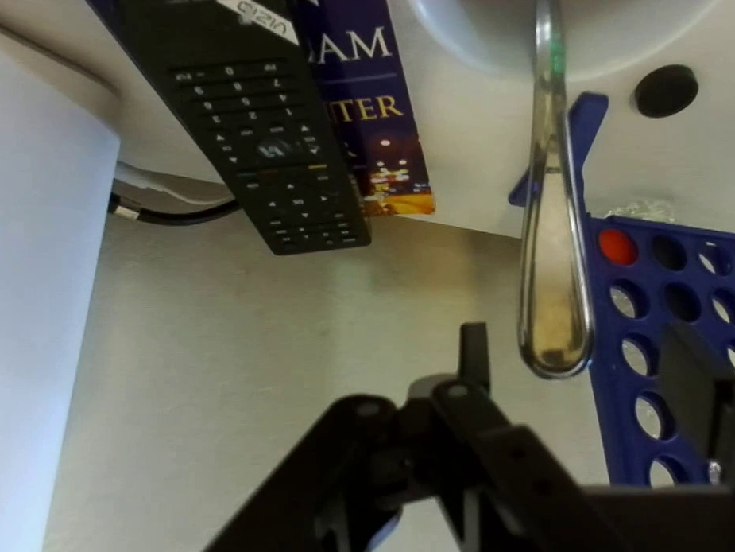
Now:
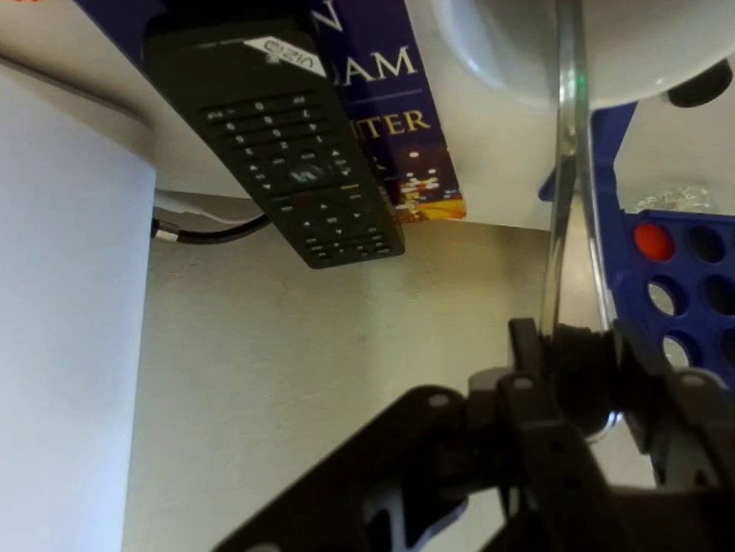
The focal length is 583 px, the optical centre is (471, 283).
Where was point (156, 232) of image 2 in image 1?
[115, 208]
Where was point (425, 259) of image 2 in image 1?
[392, 258]
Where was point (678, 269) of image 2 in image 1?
[640, 274]
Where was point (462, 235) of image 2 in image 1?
[431, 235]
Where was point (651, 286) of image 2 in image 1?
[613, 289]
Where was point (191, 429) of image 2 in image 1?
[138, 414]
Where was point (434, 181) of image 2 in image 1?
[404, 173]
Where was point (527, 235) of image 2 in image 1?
[496, 241]
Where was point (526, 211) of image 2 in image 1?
[495, 215]
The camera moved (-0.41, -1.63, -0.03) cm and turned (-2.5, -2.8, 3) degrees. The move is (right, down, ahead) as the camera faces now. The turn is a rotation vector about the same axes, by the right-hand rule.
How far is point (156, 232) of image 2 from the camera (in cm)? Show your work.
Same point in image 1: (115, 208)
Lens distortion: small
Corrected for the turn = (115, 208) rotated by (2.5, 2.8, -3) degrees = (147, 202)
Parallax in y = 202 - 232 = -30 px
Pixels from centre = 202 - 283 = -81 px
Depth = (focal length × move down - pixels from centre × move ahead) / parallax = (583 × (-1.63) - (-81) × (-0.03)) / (-30) = (-950.29 - 2.43) / (-30) = -952.72 / (-30) = 31.8 cm
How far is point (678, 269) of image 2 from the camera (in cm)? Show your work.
Same point in image 1: (640, 274)
Lens distortion: small
Corrected for the turn = (640, 274) rotated by (2.5, 2.8, -3) degrees = (670, 238)
Parallax in y = 238 - 269 = -31 px
Pixels from centre = 238 - 283 = -45 px
Depth = (focal length × move down - pixels from centre × move ahead) / parallax = (583 × (-1.63) - (-45) × (-0.03)) / (-31) = (-950.29 - 1.35) / (-31) = -951.64 / (-31) = 30.7 cm
